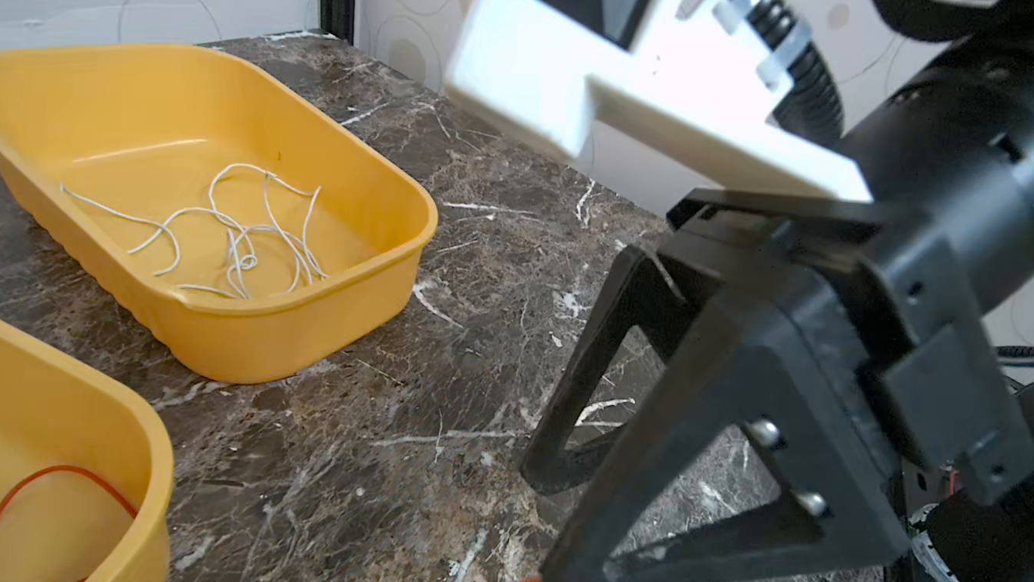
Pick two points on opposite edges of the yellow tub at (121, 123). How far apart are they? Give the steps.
Actual size: about 24.6 cm
Edge pixels: (65, 48), (363, 334)
Size in pixels = sqrt((363 - 65)^2 + (334 - 48)^2) = 413 px
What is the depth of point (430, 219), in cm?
31.0
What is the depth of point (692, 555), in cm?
12.2
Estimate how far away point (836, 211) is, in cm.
10.3
